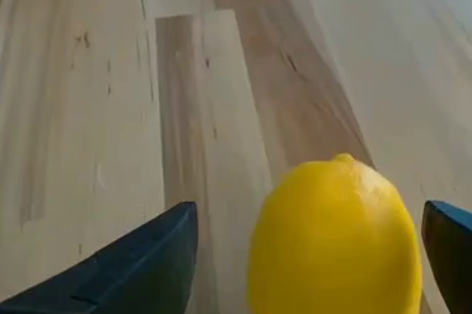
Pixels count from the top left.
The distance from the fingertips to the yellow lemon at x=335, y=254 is 0.010 m.
